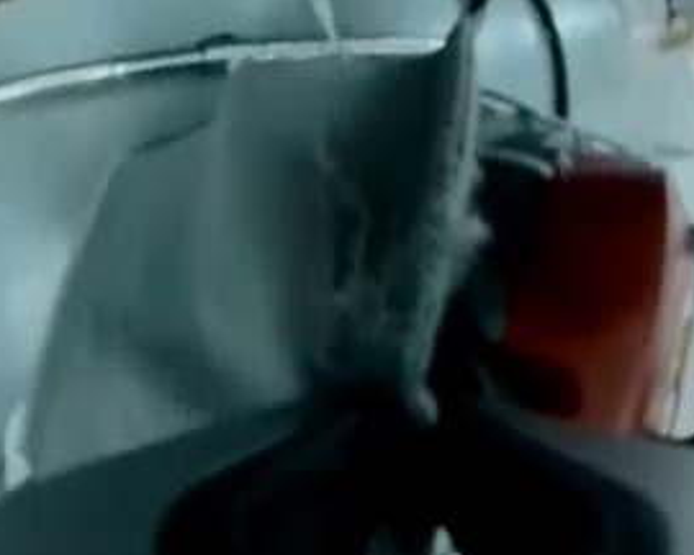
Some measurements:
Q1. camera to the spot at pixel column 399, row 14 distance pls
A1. About 53.5 centimeters.

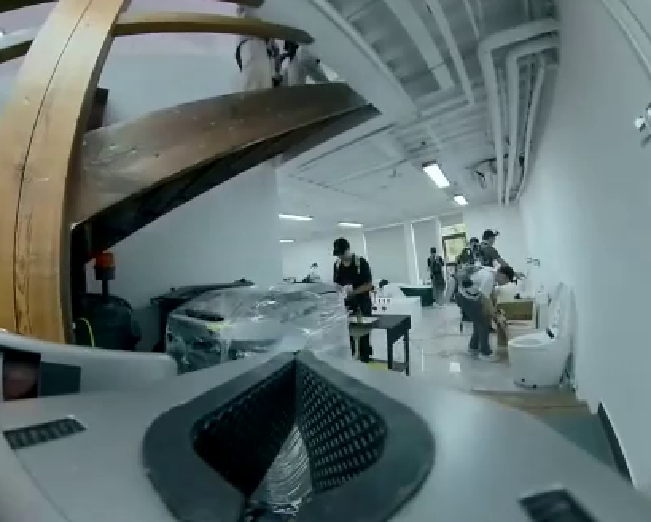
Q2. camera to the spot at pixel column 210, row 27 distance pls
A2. About 51.5 centimeters.

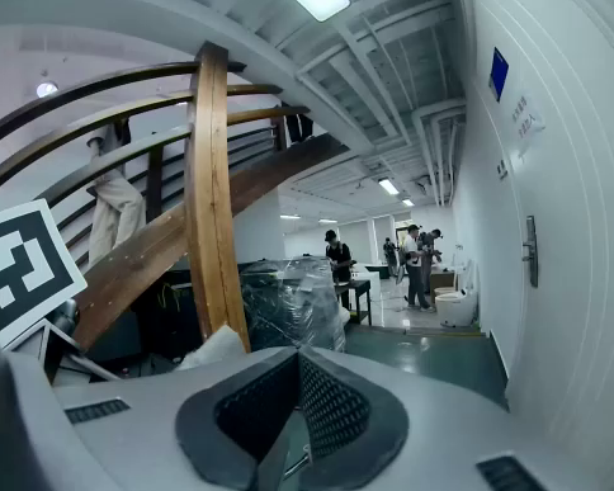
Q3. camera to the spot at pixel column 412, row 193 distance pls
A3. About 420.4 centimeters.

